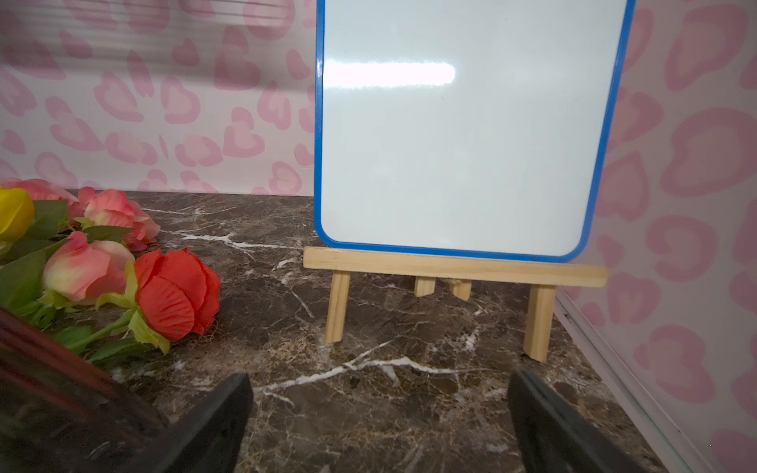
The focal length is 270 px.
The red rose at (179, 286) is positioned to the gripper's left.
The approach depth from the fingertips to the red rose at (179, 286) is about 0.113 meters.
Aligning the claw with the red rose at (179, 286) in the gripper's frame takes 0.162 meters left and 0.043 meters down.
